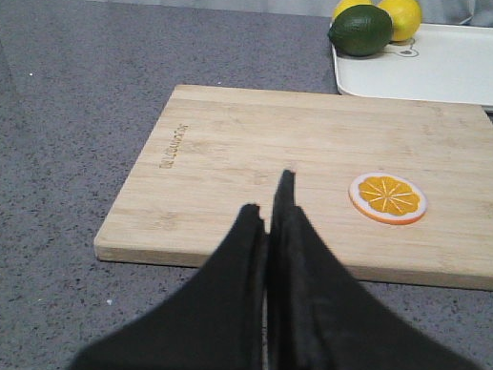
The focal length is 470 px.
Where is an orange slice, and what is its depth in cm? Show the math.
Pixel: (384, 196)
Endpoints: (350, 186), (426, 211)
Size in the image = √((426 − 350)² + (211 − 186)²) = 80 px
Physical size ≈ 5.9 cm
Distance = focal length × physical size / size in the image = 470 × 5.9 / 80 = 34.7 cm
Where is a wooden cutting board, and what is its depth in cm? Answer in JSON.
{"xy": [221, 144], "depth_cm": 41.4}
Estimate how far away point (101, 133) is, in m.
0.45
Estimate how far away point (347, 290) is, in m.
0.08
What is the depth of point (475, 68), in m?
0.62
